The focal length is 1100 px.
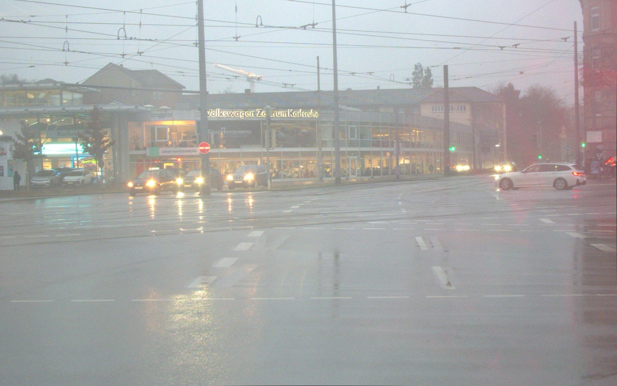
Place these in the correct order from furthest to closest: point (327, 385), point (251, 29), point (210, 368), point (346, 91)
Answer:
point (346, 91) → point (251, 29) → point (210, 368) → point (327, 385)

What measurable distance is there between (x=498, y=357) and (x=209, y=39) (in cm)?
4887

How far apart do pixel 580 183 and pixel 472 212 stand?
27018mm

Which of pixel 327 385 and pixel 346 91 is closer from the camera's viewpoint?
pixel 327 385

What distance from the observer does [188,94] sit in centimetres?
5688

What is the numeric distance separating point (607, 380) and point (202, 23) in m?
50.0

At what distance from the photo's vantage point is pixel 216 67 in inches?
2240

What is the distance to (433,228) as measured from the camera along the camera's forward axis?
25.2 meters

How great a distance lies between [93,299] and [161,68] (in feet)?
146

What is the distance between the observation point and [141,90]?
58.5 meters

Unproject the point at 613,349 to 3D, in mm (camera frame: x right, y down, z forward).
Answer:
(2631, 1361, 9429)

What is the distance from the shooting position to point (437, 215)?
2981cm

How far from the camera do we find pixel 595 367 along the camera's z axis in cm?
859

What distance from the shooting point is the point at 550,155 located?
6351 cm

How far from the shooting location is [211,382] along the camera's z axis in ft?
26.0

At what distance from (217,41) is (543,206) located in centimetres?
2708

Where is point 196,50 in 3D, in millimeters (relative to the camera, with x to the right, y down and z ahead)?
(-5681, -7049, 56650)

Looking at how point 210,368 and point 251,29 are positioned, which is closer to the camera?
point 210,368

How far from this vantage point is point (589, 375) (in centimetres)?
830

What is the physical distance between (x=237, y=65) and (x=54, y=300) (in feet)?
146

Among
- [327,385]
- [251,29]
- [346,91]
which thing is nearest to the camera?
[327,385]

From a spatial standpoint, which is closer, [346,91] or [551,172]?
[551,172]

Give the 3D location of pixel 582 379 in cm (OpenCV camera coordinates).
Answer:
(205, 140, 815)
